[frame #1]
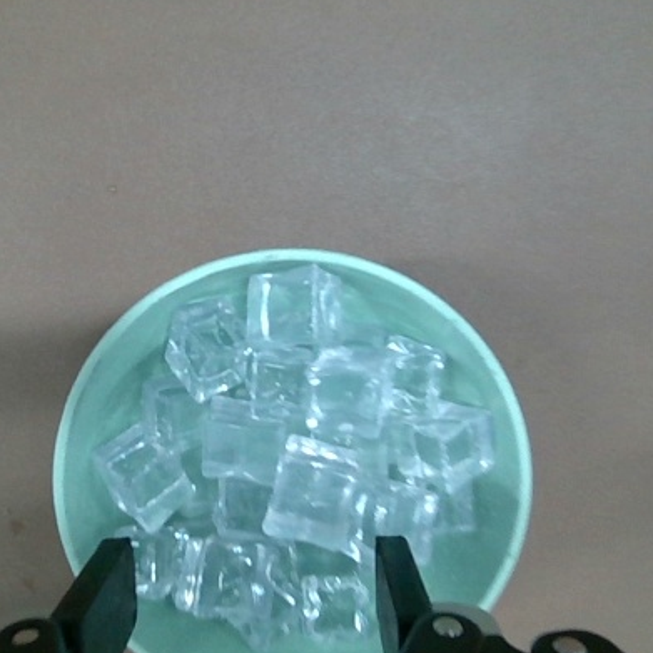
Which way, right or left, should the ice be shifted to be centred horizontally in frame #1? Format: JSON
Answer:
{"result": "right"}
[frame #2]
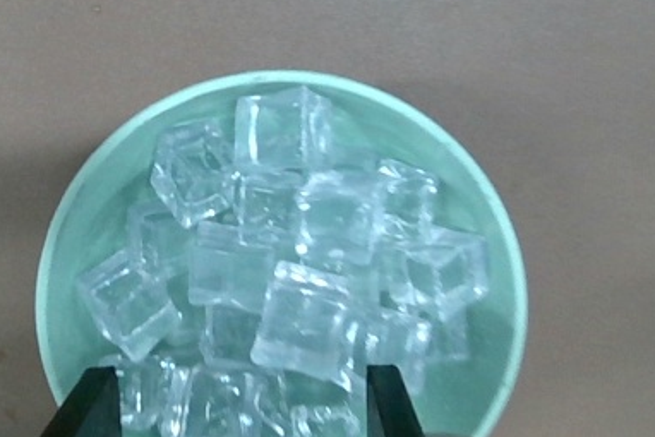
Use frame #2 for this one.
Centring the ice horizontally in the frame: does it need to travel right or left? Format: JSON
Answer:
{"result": "right"}
